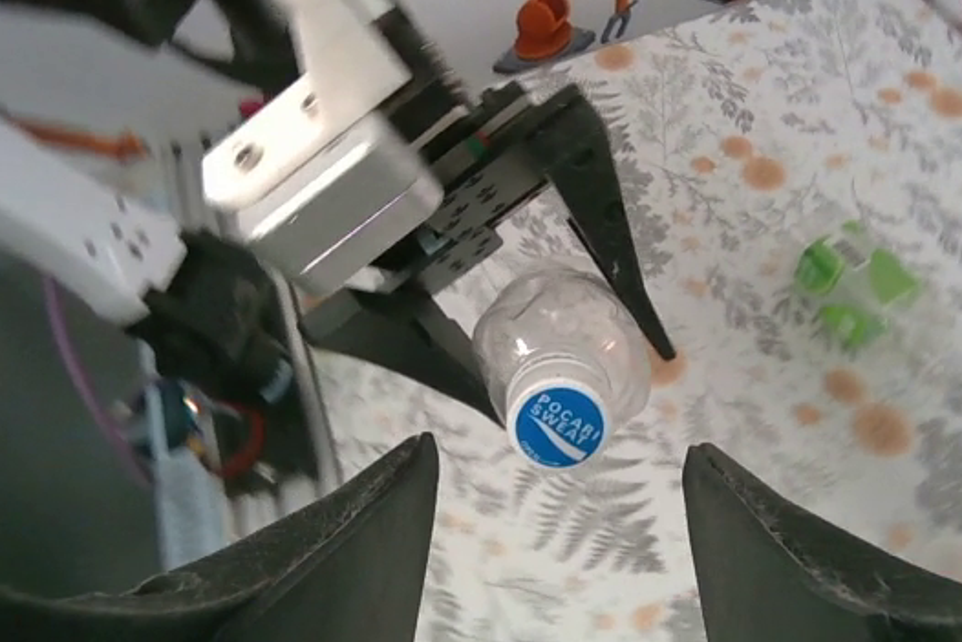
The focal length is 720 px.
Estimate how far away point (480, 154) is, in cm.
20.8
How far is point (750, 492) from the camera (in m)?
0.11
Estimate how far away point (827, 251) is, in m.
0.54
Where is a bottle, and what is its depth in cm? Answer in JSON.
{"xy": [560, 352], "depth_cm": 21.6}
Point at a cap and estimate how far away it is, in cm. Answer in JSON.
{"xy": [556, 412], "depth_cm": 19.5}
